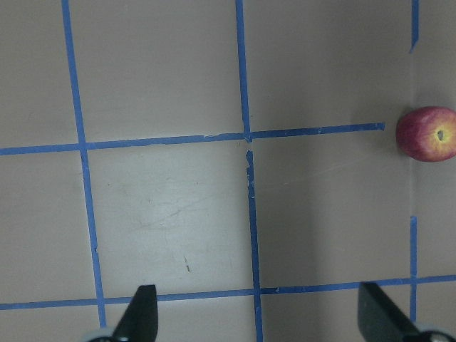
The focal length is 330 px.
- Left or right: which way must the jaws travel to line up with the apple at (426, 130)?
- Right.
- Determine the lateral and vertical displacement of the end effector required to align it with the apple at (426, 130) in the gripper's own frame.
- Right: 0.233 meters; up: 0.081 meters.
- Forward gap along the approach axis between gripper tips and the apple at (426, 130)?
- 0.269 meters.
